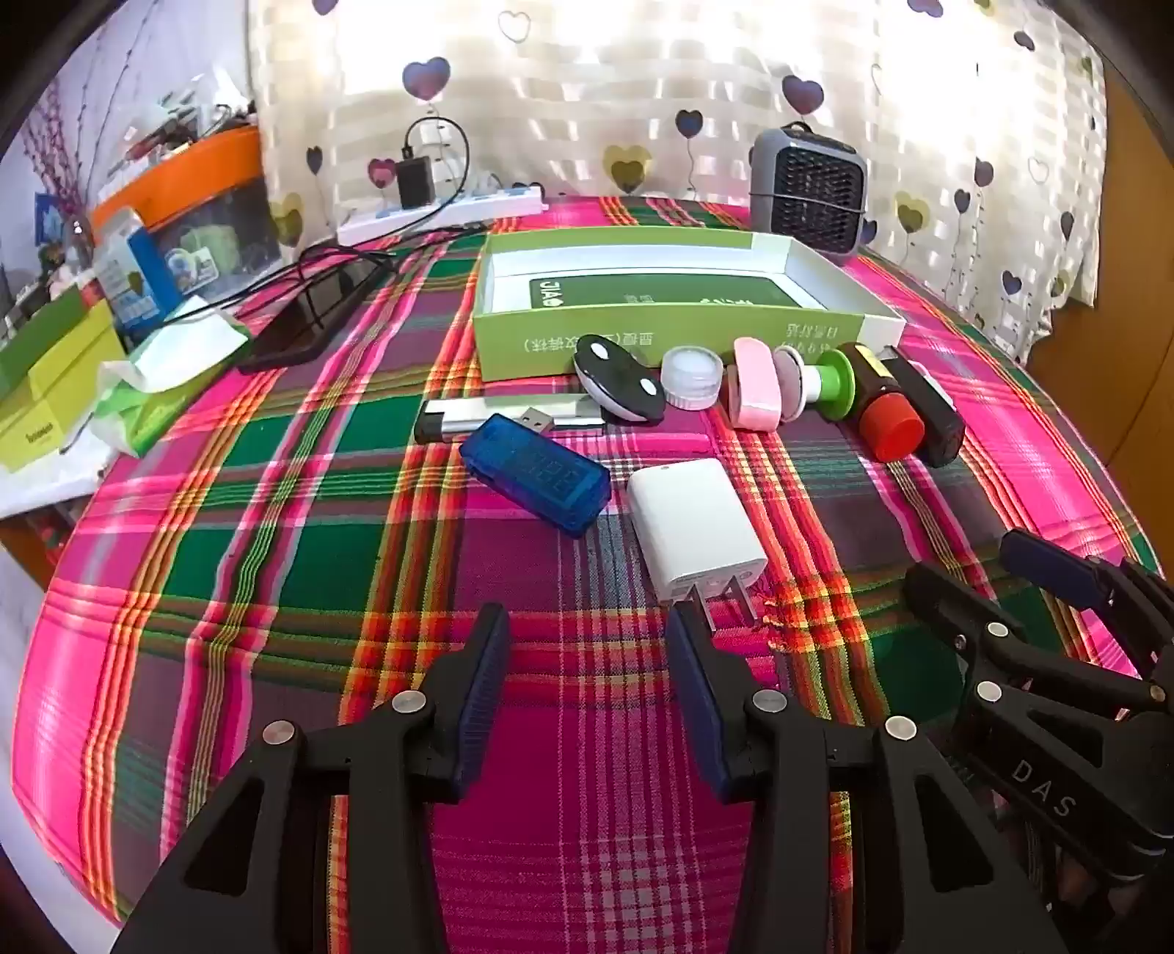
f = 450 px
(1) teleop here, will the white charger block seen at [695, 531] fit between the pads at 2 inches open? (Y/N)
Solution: Y
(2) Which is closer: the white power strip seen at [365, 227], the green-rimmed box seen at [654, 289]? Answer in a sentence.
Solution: The green-rimmed box is the nearer one.
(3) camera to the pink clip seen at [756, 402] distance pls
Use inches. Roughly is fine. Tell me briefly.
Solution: 7 inches.
